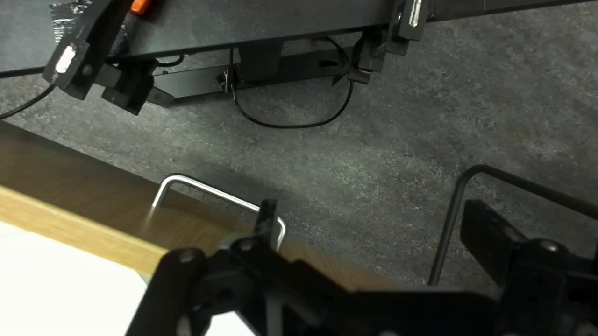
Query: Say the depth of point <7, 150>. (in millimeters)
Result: 248 millimeters
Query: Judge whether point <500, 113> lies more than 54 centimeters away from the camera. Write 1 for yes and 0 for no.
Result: 1
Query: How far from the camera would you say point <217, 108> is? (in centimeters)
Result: 102.7 centimeters
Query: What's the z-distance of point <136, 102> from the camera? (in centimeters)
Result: 33.5 centimeters
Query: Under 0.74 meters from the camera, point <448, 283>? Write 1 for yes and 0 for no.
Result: 0
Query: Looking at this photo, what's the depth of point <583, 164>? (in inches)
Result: 46.0 inches
